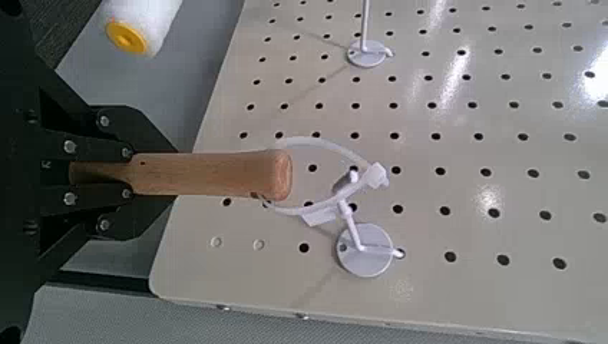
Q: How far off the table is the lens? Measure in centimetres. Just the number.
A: 19.0
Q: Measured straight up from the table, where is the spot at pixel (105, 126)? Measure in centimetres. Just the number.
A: 12.0
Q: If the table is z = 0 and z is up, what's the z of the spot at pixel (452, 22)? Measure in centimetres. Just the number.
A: 0.0
